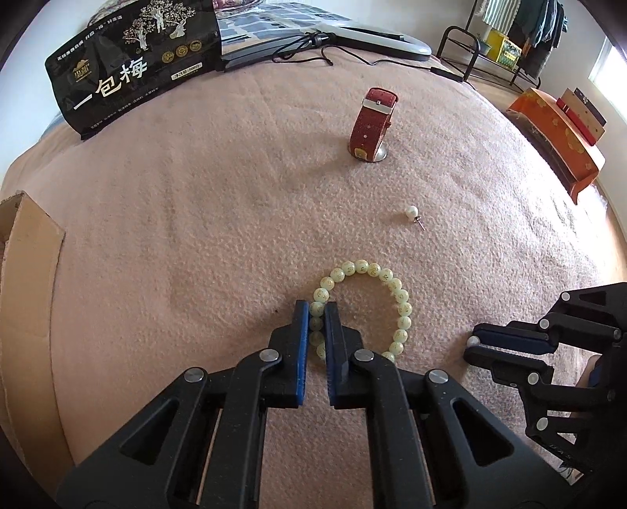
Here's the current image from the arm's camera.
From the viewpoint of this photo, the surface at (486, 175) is 19 cm away.
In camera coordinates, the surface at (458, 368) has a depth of 11 cm.
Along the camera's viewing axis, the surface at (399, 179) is 17 cm out.
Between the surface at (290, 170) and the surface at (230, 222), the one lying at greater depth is the surface at (290, 170).
